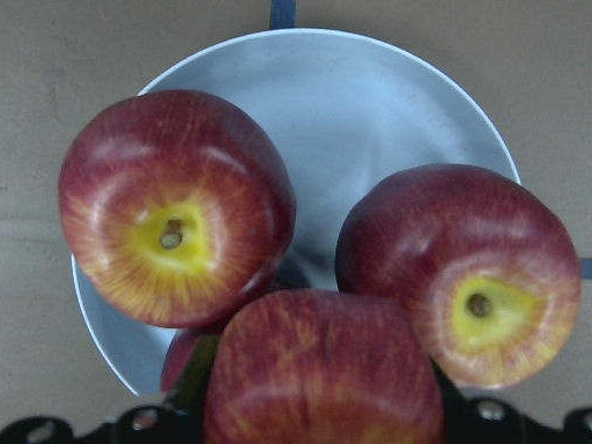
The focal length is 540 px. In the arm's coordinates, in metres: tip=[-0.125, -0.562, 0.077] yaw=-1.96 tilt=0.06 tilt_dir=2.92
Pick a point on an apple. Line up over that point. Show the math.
Apple: pixel (451, 241)
Going straight down, the gripper lands at: (292, 276)
Error right in the image ≈ 0.046 m
Error up in the image ≈ 0.034 m
Image right, in the arm's axes = (cos(yaw), sin(yaw)) = (cos(-1.96), sin(-1.96)) = (-0.379, -0.925)
Image up, in the arm's axes = (-sin(yaw), cos(yaw)) = (0.925, -0.379)
Move = error right × image right + error up × image up = 0.046 × (-0.379, -0.925) + 0.034 × (0.925, -0.379) = (0.014, -0.055) m
Goal = tip + move = (-0.125, -0.562) + (0.014, -0.055) = (-0.111, -0.617) m
Length of the move = √(0.014² + (-0.055)²) = 0.057 m
Lined up to begin with (within 0.02 m)? 0.057 ≥ 0.02, so no
